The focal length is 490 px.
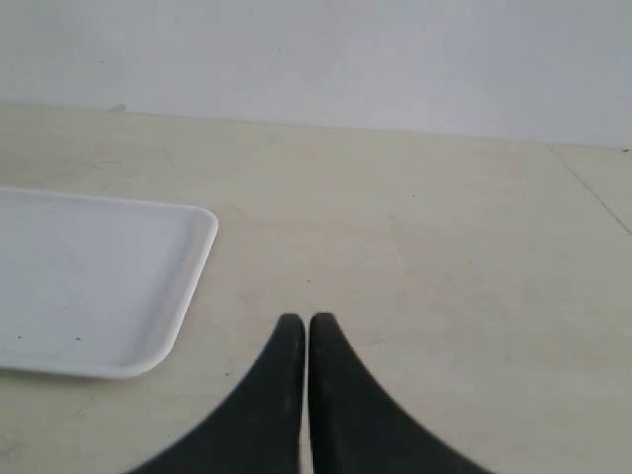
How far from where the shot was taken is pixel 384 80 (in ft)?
2.05

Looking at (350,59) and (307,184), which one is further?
(350,59)

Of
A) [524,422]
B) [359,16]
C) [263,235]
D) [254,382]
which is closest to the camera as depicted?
[254,382]

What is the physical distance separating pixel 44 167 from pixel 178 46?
212 millimetres

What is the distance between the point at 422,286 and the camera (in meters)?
0.40

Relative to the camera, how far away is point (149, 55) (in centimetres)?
60.8

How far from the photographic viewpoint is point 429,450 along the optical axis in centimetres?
6.5

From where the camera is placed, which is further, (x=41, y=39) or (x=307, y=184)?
(x=41, y=39)

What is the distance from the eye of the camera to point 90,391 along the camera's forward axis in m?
0.30

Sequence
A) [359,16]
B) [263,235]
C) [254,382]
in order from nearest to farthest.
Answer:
[254,382] → [263,235] → [359,16]

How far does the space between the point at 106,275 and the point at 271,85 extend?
13.45 inches

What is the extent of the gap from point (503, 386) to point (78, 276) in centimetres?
32.3

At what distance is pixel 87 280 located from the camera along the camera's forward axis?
0.38 meters

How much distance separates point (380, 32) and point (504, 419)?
17.74 inches

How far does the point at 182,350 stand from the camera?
1.089ft

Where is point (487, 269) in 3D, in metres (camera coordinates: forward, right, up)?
(0.428, 0.151, -0.046)

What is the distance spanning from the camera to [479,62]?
2.001 feet

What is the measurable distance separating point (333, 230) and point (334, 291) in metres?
0.09

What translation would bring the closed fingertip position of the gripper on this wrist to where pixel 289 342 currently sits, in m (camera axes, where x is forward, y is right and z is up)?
(-0.021, -0.004, 0.006)

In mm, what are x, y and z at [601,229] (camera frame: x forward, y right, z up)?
(497, 290, -14)

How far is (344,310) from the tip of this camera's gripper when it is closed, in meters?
0.26

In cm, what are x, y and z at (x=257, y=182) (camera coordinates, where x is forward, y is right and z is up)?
(52.6, -6.2, 3.7)

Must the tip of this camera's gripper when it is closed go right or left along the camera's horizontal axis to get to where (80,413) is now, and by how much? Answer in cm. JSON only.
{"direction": "left", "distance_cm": 13.7}

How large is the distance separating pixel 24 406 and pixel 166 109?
1.448 feet

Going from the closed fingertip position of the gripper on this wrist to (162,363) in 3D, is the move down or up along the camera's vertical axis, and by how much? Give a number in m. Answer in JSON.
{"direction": "down", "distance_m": 0.065}

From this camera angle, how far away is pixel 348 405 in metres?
0.08

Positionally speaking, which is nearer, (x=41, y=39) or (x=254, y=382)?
(x=254, y=382)
